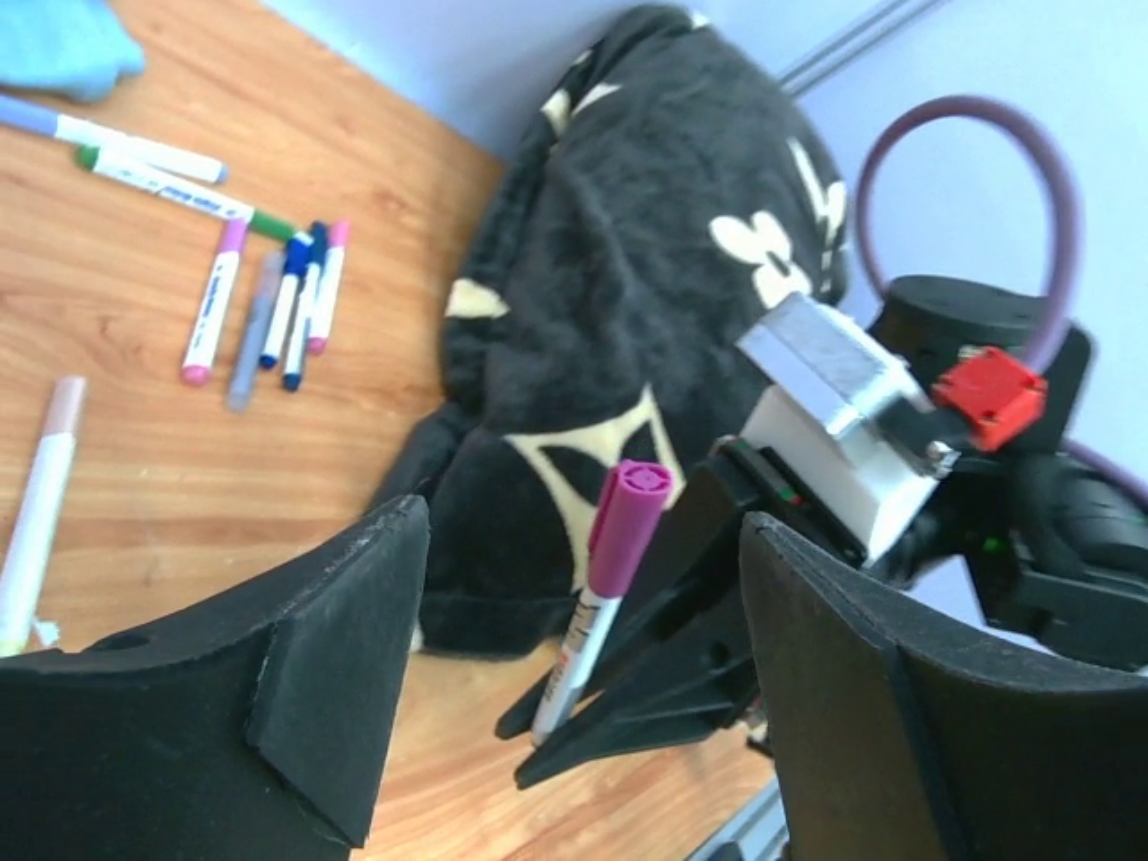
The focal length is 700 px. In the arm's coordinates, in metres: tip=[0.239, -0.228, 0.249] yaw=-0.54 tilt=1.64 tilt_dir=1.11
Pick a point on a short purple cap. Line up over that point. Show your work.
Short purple cap: at (635, 492)
Going straight down, the gripper lands at: (68, 770)
Offset right in the picture ≈ 0.003 m
Offset up in the picture ≈ 0.005 m
Picture right, in the arm's axes = (cos(yaw), sin(yaw)) = (cos(-0.54), sin(-0.54)) = (0.858, -0.514)
Picture up, in the arm's axes = (-sin(yaw), cos(yaw)) = (0.514, 0.858)
Move = offset right · picture right + offset up · picture up = 0.003 · (0.858, -0.514) + 0.005 · (0.514, 0.858) = (0.005, 0.003) m
New position = tip + move = (0.239, -0.228) + (0.005, 0.003) = (0.244, -0.225) m
Distance to move = √(0.005² + 0.003²) = 0.006 m
Lined up before moving (within 0.02 m)? 0.006 < 0.02, so yes
